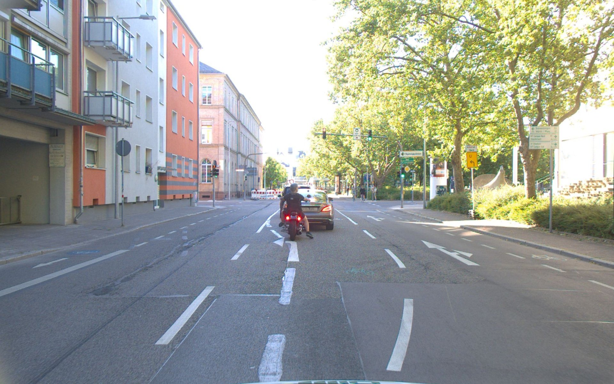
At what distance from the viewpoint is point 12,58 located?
12770 mm

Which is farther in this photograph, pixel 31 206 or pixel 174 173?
pixel 174 173

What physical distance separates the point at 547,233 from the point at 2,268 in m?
15.9

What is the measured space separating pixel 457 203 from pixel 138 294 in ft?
78.8

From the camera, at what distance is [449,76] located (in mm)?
30536

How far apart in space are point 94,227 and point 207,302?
13758 millimetres

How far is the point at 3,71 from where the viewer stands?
41.0ft

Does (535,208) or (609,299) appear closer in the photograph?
(609,299)

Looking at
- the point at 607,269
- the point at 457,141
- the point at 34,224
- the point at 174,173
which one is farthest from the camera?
the point at 174,173

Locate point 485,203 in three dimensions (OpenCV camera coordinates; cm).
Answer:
(827, 66, 2462)

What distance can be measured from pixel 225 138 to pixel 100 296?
54.3 metres

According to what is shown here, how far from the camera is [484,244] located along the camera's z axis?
594 inches

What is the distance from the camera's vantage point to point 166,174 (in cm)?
3237

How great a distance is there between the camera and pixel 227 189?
203ft

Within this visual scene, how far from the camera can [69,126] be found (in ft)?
62.8

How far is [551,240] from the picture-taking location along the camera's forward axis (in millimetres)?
15481

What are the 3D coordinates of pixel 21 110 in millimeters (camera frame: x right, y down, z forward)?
(-8528, -2202, 15177)

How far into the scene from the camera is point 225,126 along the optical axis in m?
61.1

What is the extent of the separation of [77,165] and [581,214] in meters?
17.8

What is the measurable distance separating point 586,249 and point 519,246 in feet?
5.77

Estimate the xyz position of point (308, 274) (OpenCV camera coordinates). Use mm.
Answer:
(-64, 1448, 9131)

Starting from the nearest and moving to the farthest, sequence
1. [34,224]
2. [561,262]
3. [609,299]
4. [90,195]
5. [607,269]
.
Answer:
[609,299] → [607,269] → [561,262] → [34,224] → [90,195]

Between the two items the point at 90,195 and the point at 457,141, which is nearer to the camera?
the point at 90,195
